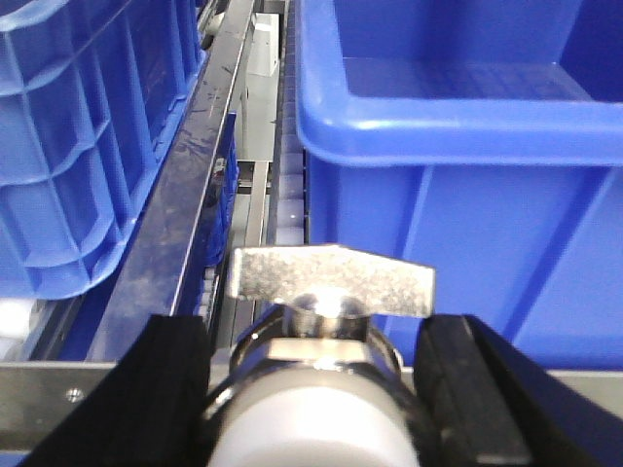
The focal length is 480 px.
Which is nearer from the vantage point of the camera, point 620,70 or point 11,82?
point 11,82

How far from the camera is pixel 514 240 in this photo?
229 mm

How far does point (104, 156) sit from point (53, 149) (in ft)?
0.20

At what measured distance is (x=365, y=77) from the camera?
0.60m

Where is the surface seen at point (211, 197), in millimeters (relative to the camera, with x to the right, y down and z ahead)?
(-82, -17, 394)

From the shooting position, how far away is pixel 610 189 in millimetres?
207

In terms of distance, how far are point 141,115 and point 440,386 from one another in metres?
0.36

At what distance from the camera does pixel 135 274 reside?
1.049 ft

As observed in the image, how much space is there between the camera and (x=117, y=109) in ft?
1.14

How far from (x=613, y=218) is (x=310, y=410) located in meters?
0.20

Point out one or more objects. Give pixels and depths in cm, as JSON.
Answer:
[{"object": "steel rail", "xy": [190, 204], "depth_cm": 37.6}, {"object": "blue box", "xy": [458, 123], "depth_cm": 17.5}]

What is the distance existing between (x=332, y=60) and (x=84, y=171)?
0.18 metres

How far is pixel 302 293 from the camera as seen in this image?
105 millimetres

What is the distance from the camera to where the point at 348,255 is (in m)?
0.11

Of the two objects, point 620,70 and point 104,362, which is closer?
point 104,362

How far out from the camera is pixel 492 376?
0.09 meters

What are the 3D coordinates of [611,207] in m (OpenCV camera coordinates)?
(0.133, -0.005, 0.214)

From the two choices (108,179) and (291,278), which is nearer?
(291,278)
